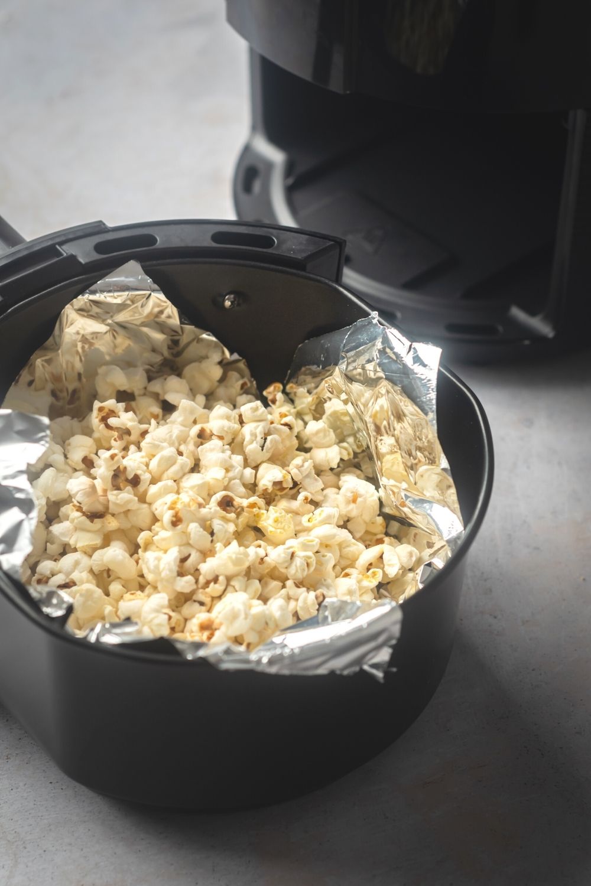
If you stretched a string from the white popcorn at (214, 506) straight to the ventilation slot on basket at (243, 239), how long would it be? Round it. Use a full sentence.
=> distance from the white popcorn at (214, 506) to the ventilation slot on basket at (243, 239) is roughly 12 centimetres
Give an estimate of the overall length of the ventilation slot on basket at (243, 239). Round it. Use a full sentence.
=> In the real world, the longest dimension of the ventilation slot on basket at (243, 239) is about 3 centimetres.
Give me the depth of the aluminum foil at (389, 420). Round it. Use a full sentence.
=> Along the camera's viewing axis, the aluminum foil at (389, 420) is 61 centimetres out.
